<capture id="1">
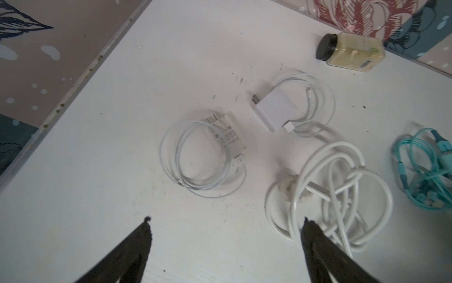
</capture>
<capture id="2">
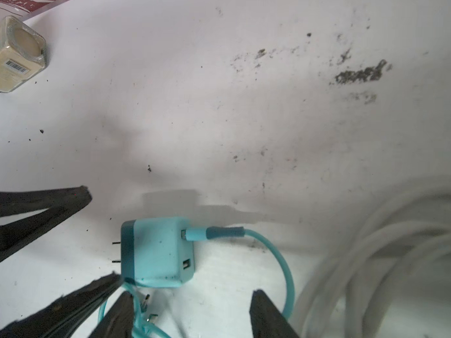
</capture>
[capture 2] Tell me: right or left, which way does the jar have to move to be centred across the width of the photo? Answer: right
